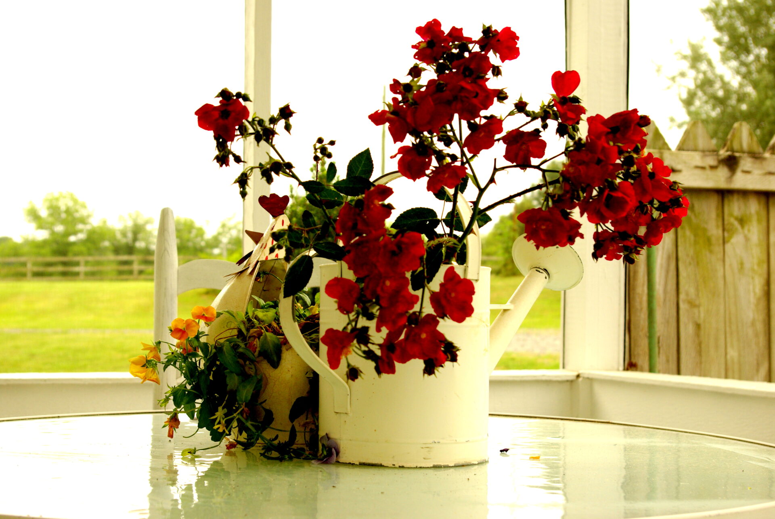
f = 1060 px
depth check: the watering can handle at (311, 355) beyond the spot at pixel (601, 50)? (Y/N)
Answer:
N
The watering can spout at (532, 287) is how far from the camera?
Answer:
1.43 meters
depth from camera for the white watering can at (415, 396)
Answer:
1.24 meters
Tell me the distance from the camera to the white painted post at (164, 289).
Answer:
2.09 meters
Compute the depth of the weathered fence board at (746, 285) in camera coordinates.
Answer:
2.95 meters
